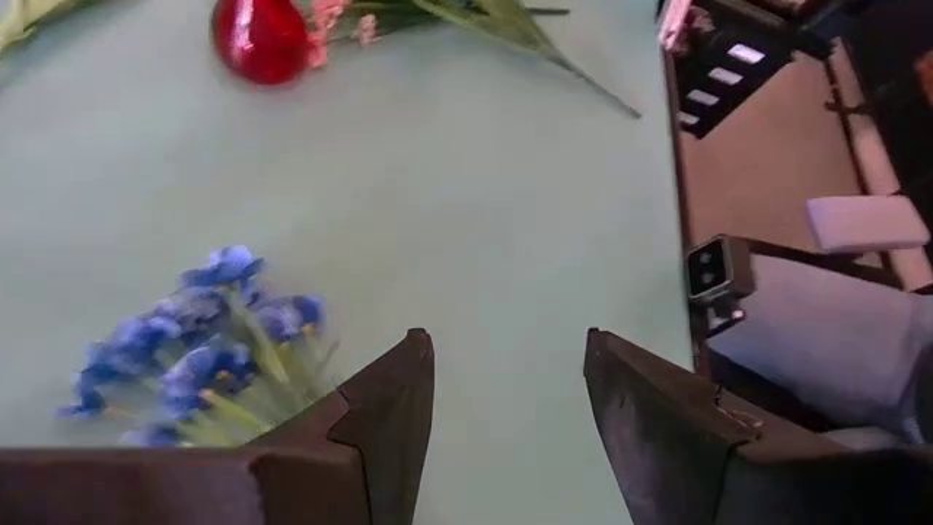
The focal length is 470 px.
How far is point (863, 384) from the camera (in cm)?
67.6
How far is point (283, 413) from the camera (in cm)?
26.4
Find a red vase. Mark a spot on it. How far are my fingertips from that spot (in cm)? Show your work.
Where the fingertips would meet: pixel (514, 349), depth ≈ 11.0 cm
Red vase: pixel (257, 26), depth ≈ 31.9 cm
Ahead = object depth - fingertip depth = 31.9 - 11.0 = 20.9 cm
Right of the fingertips ≈ -15.6 cm
Down from the fingertips ≈ -18.3 cm
Straight-line distance = √(ahead² + right² + down²) = √(20.9² + (-15.6)² + (-18.3)²) = 31.9 cm
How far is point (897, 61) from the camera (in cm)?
217.8
